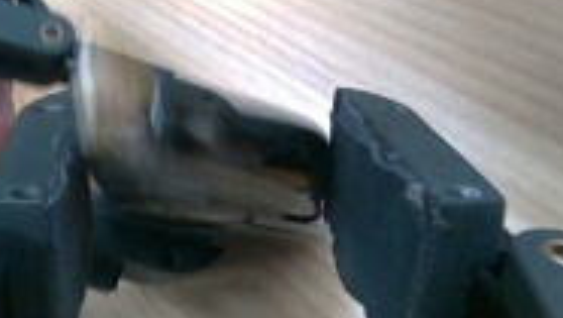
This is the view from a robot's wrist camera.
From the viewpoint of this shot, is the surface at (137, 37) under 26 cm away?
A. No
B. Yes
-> B.
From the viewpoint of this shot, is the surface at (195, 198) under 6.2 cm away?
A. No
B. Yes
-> A.
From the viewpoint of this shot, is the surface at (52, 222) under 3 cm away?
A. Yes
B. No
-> B.
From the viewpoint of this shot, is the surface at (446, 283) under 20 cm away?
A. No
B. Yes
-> B.
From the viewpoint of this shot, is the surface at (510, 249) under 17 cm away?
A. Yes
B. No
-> A.
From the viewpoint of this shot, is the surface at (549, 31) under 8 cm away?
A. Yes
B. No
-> B.
